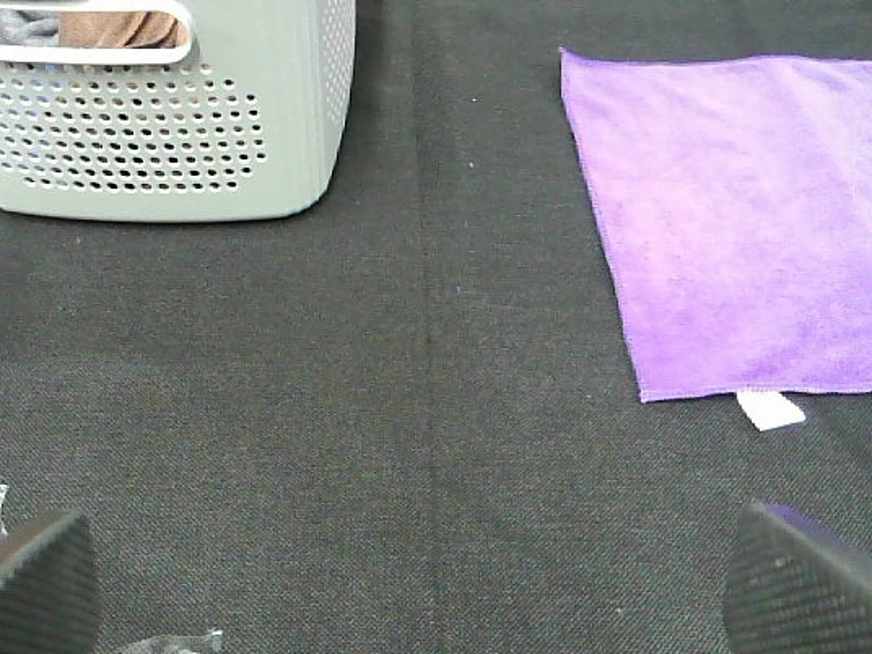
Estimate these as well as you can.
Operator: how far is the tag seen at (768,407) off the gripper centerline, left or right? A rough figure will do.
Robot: Right: 0.18 meters.
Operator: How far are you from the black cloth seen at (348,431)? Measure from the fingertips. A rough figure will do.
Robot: 0.27 meters.
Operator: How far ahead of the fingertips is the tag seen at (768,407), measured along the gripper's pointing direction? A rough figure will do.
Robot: 0.27 meters.
